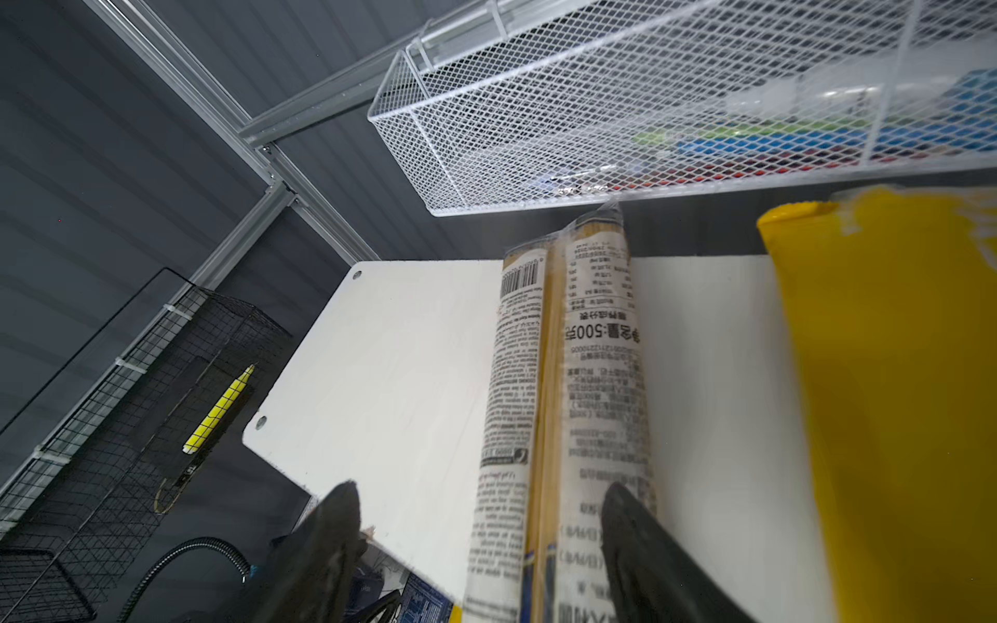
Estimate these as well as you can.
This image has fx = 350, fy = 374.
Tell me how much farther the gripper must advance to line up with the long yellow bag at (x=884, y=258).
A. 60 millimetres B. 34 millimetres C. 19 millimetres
A.
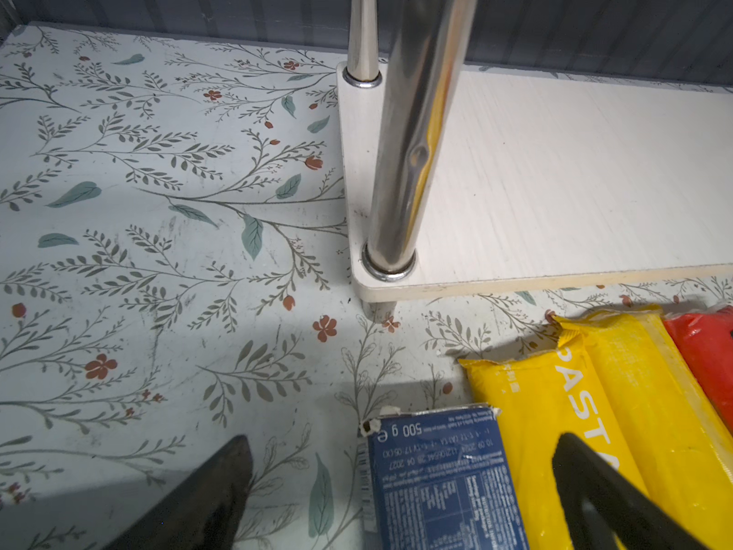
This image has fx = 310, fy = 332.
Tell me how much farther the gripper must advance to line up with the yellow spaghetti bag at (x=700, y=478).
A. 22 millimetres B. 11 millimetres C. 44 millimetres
C.
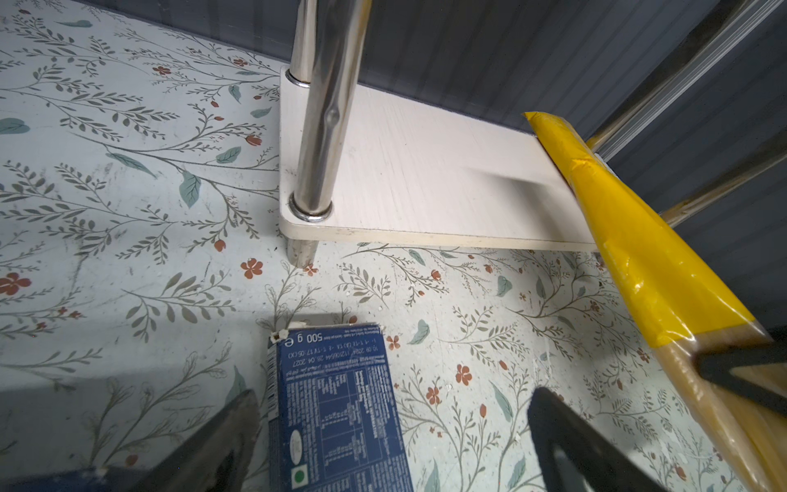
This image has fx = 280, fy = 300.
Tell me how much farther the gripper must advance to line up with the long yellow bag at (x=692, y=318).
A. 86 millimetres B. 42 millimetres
A.
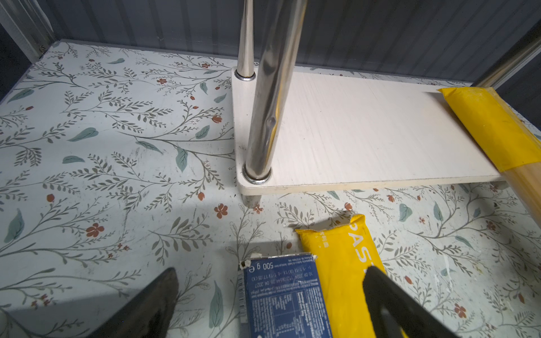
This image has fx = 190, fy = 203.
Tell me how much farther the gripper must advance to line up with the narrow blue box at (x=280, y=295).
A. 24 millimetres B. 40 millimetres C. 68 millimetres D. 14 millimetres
B.
